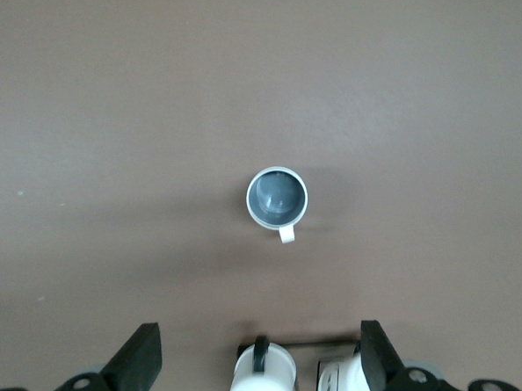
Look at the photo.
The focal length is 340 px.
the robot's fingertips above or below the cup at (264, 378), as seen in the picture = above
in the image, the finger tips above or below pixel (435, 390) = above
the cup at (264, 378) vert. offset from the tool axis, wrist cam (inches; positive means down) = 7.9
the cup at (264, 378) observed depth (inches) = 17.4
